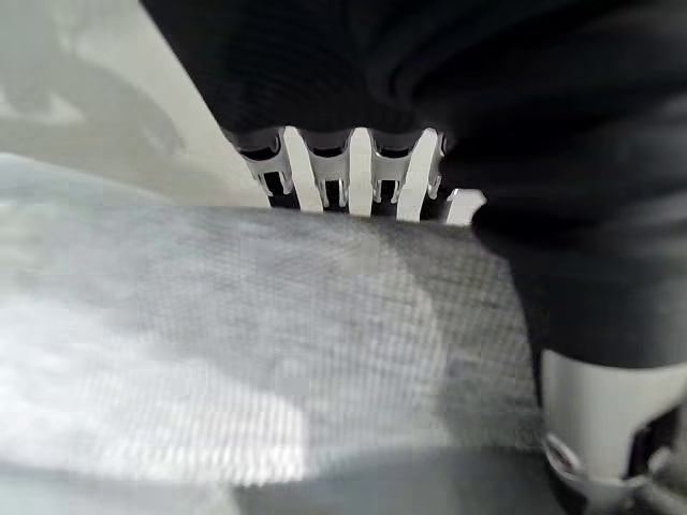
Q: In this image, which is closer: the spot at column 478, row 474 or the spot at column 23, row 489? Answer in JSON.
A: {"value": "spot at column 478, row 474"}
Q: In this picture, how far from the camera is the spot at column 247, row 76 in cm? Answer in JSON.
A: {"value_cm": 7.2}
Q: Determine whether the spot at column 265, row 464 is positioned farther from the camera than the spot at column 488, row 92. Answer in JSON.
A: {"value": true}
Q: What depth does the camera see the spot at column 400, row 471 at in cm? Answer in JSON.
A: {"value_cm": 9.0}
Q: The spot at column 488, row 92 from the spot at column 247, row 76, distance in cm? Answer in JSON.
A: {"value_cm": 5.1}
